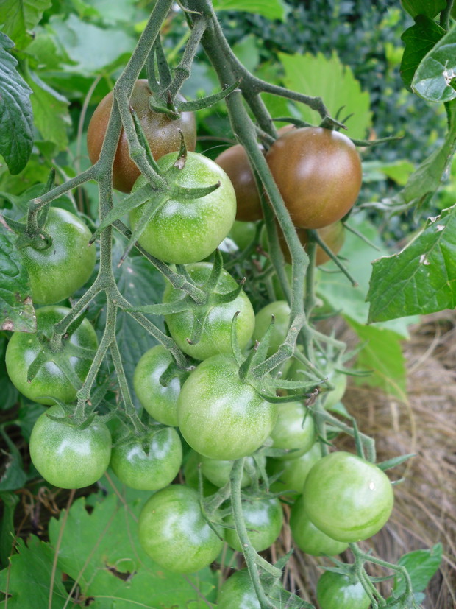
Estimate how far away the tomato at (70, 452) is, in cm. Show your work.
Edge pixels: (59, 406), (59, 488)
Physical span ≈ 3.9 cm
Apparent span = 488 - 406 = 82 px
Focal length ≈ 630 px
Depth = focal length · physical span / apparent span = 630 · 3.9 / 82 = 30.0 cm
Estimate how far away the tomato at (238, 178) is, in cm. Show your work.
Edge pixels: (228, 149), (254, 222)
Physical span ≈ 3.6 cm
Apparent span = √((254 - 228)² + (222 - 149)²) = 77 px
Depth = focal length · physical span / apparent span = 630 · 3.6 / 77 = 29.5 cm
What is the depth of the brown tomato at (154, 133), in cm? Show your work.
Edge pixels: (112, 174), (195, 119)
Physical span ≈ 4.0 cm
Apparent span = √((195 - 112)² + (174 - 119)²) = 100 px
Depth = focal length · physical span / apparent span = 630 · 4.0 / 100 = 25.2 cm
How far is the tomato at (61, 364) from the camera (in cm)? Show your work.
Edge pixels: (51, 306), (51, 405)
Physical span ≈ 4.5 cm
Apparent span = 405 - 306 = 99 px
Depth = focal length · physical span / apparent span = 630 · 4.5 / 99 = 28.6 cm
